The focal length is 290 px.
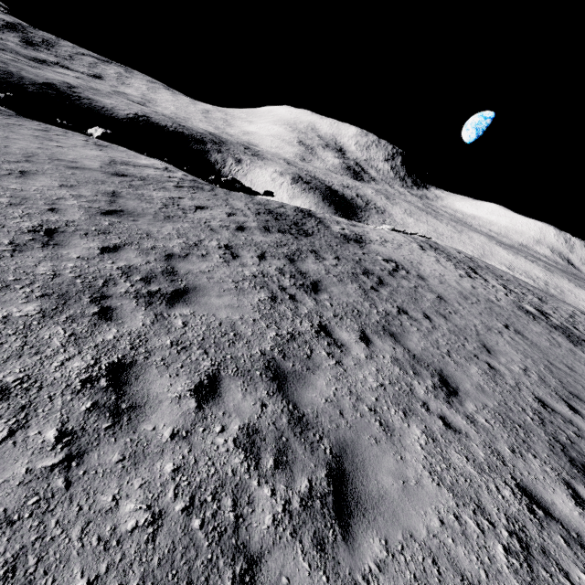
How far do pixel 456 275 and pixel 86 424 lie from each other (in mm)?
20297

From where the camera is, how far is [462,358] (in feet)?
25.7

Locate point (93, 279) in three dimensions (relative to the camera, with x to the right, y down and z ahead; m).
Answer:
(-3.36, -0.22, 4.95)

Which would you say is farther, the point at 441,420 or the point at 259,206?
the point at 259,206

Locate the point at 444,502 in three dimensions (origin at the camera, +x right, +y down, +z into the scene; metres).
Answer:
(1.86, 2.56, 3.57)

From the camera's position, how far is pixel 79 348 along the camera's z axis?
3.55 m

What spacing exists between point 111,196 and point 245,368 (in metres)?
7.70

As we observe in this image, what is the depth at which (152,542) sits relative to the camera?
2.20 metres

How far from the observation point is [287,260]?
971 centimetres

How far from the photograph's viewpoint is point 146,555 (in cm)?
213

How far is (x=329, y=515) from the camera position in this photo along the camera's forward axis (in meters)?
2.90

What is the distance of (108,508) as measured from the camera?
7.47ft

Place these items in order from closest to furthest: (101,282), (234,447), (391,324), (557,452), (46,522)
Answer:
(46,522)
(234,447)
(101,282)
(557,452)
(391,324)

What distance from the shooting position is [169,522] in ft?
7.72

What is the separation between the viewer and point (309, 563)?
2467 mm

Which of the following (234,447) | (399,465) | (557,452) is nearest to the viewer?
(234,447)

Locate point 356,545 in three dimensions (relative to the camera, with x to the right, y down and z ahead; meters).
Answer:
(0.60, 2.37, 2.74)

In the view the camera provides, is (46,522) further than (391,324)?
No

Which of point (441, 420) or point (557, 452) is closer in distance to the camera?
point (441, 420)

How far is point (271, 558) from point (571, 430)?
300 inches

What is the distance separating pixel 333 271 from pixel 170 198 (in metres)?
6.67

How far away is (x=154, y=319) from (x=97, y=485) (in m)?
2.57

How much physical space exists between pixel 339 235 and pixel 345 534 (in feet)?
48.8
